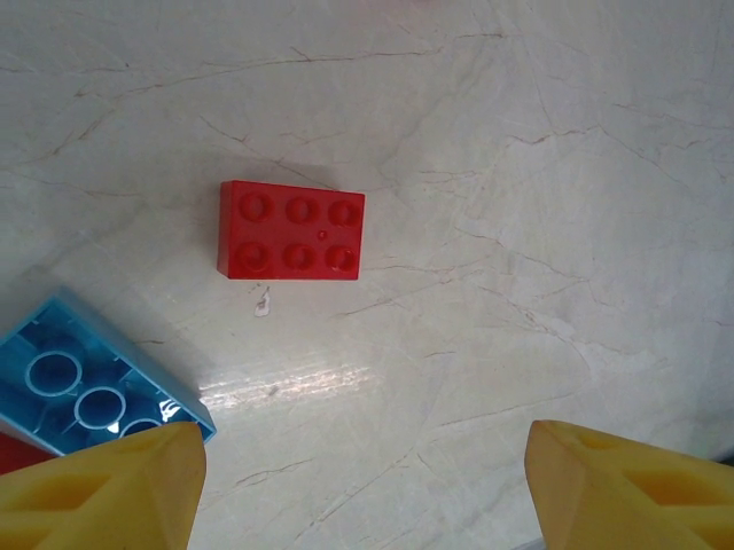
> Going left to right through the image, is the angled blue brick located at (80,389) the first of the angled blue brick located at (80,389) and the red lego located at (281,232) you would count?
yes
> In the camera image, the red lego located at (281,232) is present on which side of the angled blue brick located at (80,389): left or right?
right
